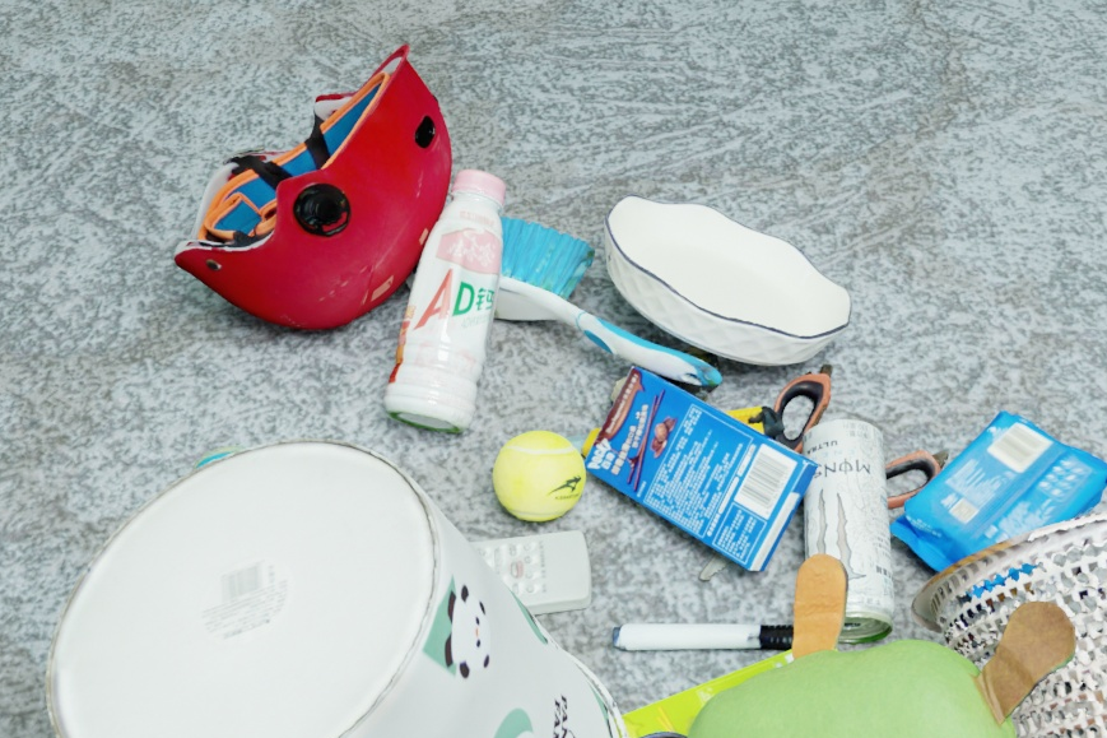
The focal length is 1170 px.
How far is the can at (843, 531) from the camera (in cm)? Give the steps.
Opposite edges: (842, 419), (853, 643)
True size across the view ≈ 15.3 cm
Size in the image = sqrt((853 - 842)^2 + (643 - 419)^2) = 224 px
Distance = focal length * true size / size in the image = 1170 * 15.3 / 224 = 79.9 cm
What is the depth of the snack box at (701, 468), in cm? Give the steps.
Opposite edges: (605, 418), (789, 520)
True size across the view ≈ 14.8 cm
Size in the image = sqrt((789 - 605)^2 + (520 - 418)^2) = 210 px
Distance = focal length * true size / size in the image = 1170 * 14.8 / 210 = 82.5 cm
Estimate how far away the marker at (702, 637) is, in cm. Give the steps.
Opposite edges: (612, 638), (793, 636)
True size across the view ≈ 12.1 cm
Size in the image = sqrt((793 - 612)^2 + (638 - 636)^2) = 181 px
Distance = focal length * true size / size in the image = 1170 * 12.1 / 181 = 78.2 cm
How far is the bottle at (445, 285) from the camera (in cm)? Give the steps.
Opposite edges: (476, 169), (425, 428)
True size across the view ≈ 20.1 cm
Size in the image = sqrt((476 - 425)^2 + (428 - 169)^2) = 264 px
Distance = focal length * true size / size in the image = 1170 * 20.1 / 264 = 89.1 cm
